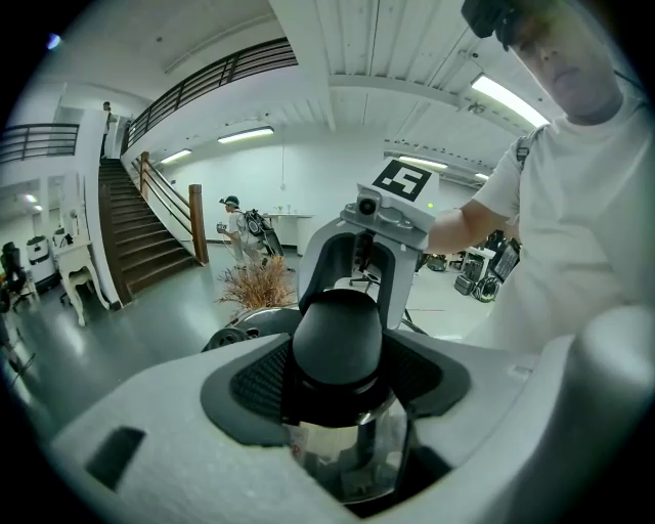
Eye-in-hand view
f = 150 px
i need the depth for the surface at (319,383)
Answer:
~0.06 meters.
Does the camera see the surface at (373,198) at a greater distance than the surface at (452,203)?
Answer:
No.
How much distance separates the camera from the surface at (451,285)?
Answer:
~2.56 meters.
Camera distance of the surface at (295,255)?
Answer:
~2.86 meters.
